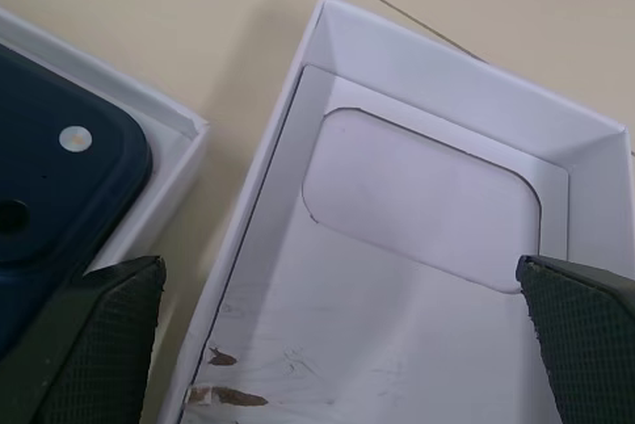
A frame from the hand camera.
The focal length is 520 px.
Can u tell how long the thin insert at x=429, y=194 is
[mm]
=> Maybe 72 millimetres.
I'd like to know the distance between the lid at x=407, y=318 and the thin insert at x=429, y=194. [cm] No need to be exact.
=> Around 4 centimetres.
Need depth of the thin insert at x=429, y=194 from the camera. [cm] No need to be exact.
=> Looks like 15 centimetres.
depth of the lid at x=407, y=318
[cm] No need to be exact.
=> Somewhere near 13 centimetres.
